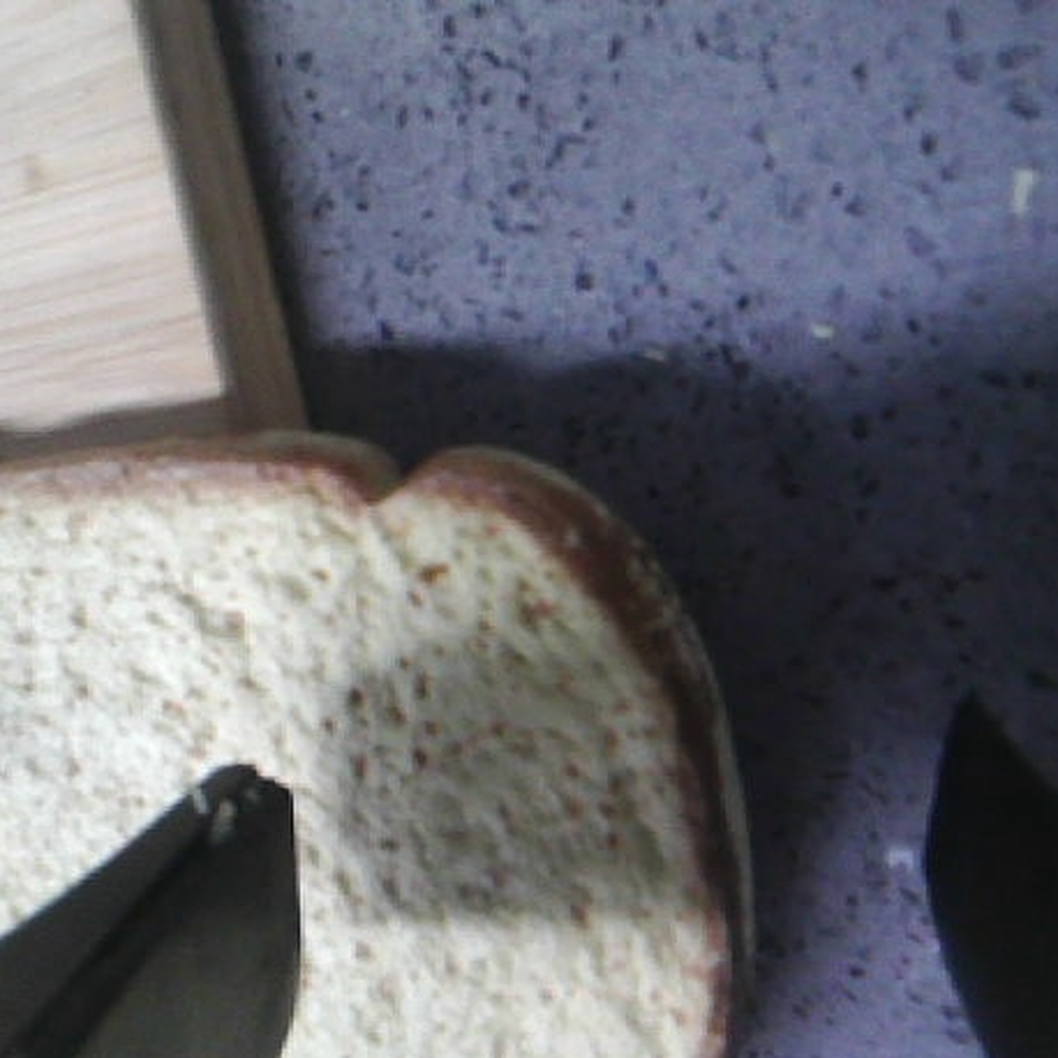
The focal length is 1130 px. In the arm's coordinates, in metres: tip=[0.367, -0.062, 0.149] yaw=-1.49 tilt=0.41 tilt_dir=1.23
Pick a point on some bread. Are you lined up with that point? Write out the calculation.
Bread: pixel (467, 675)
Where the gripper would land: (638, 806)
Offset right in the image ≈ -0.019 m
Offset up in the image ≈ 0.014 m
Image right, in the arm's axes = (cos(yaw), sin(yaw)) = (cos(-1.49), sin(-1.49)) = (0.081, -0.997)
Image up, in the arm's axes = (-sin(yaw), cos(yaw)) = (0.997, 0.081)
Move = offset right × image right + offset up × image up = -0.019 × (0.081, -0.997) + 0.014 × (0.997, 0.081) = (0.012, 0.020) m
Goal = tip + move = (0.367, -0.062) + (0.012, 0.020) = (0.379, -0.042) m
Distance to move = √(0.012² + 0.020²) = 0.023 m
Lined up (within 0.02 m)? 0.023 ≥ 0.02, so no
